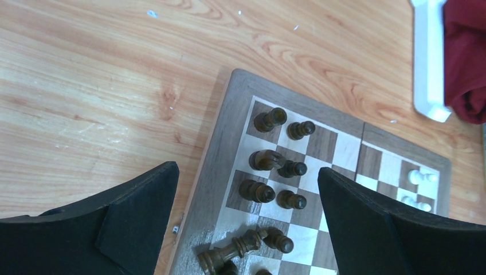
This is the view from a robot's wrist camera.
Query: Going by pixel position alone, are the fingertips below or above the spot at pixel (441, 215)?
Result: Above
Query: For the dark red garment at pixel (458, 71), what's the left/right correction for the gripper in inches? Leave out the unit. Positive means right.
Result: +11
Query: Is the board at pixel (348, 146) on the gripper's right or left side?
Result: right
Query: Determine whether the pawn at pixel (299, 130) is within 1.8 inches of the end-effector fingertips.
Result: No
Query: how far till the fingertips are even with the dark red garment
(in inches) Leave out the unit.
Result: 8
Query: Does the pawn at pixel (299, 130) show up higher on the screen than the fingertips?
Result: Yes
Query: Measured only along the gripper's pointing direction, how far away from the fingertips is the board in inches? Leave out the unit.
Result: 3
